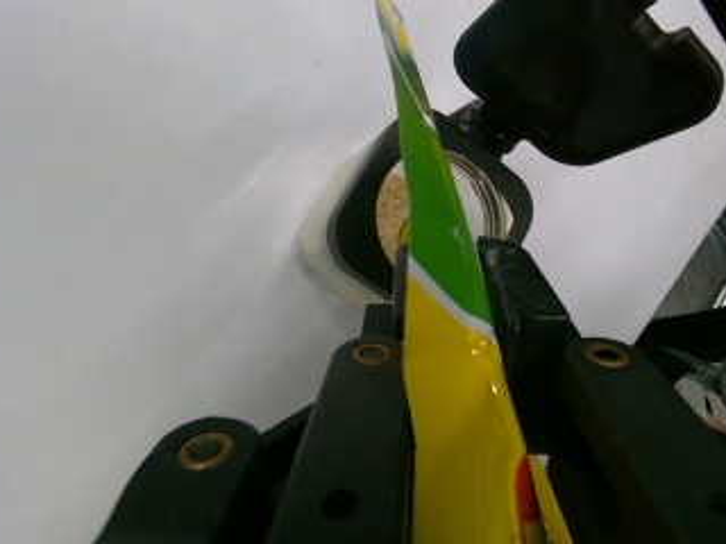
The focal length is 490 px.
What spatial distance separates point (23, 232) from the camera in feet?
0.727

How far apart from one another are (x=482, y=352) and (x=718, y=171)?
15.83 inches

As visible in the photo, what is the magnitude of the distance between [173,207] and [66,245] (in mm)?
46

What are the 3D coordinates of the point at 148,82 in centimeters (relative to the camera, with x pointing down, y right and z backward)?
(-8.8, -9.9, -23.8)

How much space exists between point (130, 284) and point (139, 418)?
0.200 ft

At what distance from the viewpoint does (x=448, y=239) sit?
8.1cm

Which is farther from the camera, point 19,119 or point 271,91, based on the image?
point 271,91

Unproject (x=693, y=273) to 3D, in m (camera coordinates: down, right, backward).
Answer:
(0.003, 0.903, -1.262)

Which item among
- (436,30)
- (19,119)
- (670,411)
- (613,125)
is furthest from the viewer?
(436,30)

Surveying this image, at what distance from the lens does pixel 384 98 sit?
27.6 centimetres

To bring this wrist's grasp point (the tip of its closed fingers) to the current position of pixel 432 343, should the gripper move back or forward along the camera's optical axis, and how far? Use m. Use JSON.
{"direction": "back", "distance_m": 0.036}

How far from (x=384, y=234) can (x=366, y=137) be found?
10.5 cm

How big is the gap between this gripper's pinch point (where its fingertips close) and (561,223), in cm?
23.4

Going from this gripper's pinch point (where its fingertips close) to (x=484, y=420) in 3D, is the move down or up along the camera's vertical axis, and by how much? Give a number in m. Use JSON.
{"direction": "down", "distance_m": 0.019}

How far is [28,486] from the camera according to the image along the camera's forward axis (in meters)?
0.219

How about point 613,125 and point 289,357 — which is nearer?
point 613,125

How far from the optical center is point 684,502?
4.8 centimetres

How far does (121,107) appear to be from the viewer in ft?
0.770

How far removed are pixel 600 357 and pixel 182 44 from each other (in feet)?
0.795

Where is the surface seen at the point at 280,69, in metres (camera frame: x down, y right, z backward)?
(-0.105, -0.042, -0.258)

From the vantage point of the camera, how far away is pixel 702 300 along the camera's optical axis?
1272 millimetres

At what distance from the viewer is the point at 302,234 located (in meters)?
0.259

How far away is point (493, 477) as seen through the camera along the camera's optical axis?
0.207 ft

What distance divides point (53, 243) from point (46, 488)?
105mm

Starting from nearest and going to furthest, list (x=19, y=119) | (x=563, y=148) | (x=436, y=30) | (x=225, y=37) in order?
(x=563, y=148) < (x=19, y=119) < (x=225, y=37) < (x=436, y=30)

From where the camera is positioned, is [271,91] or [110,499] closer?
[110,499]

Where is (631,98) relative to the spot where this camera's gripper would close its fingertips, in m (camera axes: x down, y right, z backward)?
(-0.060, 0.069, -0.045)
